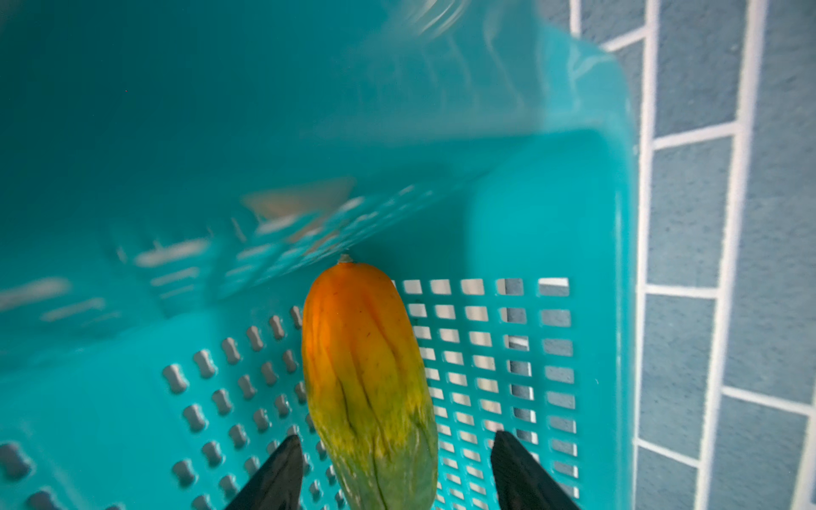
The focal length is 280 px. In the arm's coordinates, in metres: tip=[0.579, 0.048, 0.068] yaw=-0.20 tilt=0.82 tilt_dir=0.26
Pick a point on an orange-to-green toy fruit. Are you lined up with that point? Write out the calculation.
Orange-to-green toy fruit: pixel (364, 370)
Going straight down, the gripper lands at: (372, 428)
Error right in the image ≈ -0.001 m
Error up in the image ≈ 0.020 m
Image right, in the arm's axes = (cos(yaw), sin(yaw)) = (cos(-0.20), sin(-0.20)) = (0.980, -0.199)
Image up, in the arm's axes = (-sin(yaw), cos(yaw)) = (0.199, 0.980)
Move = error right × image right + error up × image up = -0.001 × (0.980, -0.199) + 0.020 × (0.199, 0.980) = (0.003, 0.020) m
Target = tip + move = (0.579, 0.048) + (0.003, 0.020) = (0.582, 0.068) m
Distance to move = √(0.003² + 0.020²) = 0.02022 m
Lined up (within 0.02 m)? 0.02022 ≥ 0.02, so no
